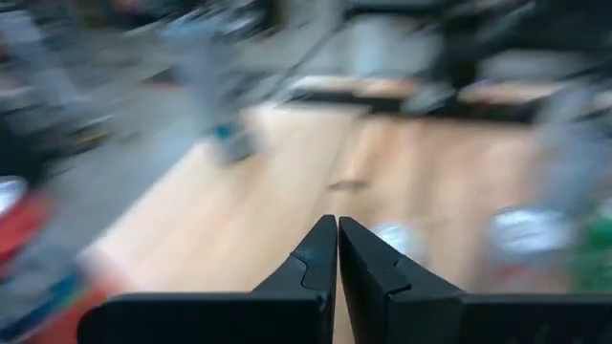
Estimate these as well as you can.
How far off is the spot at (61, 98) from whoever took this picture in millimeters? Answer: The spot at (61, 98) sits about 2805 mm away.
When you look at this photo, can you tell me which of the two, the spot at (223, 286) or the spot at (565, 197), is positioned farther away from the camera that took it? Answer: the spot at (565, 197)
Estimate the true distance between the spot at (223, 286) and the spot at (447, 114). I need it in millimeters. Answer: I'd say 584 mm.
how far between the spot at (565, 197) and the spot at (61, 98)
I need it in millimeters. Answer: About 3616 mm apart.
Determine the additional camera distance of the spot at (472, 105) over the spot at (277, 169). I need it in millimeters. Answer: Around 305 mm, I think.
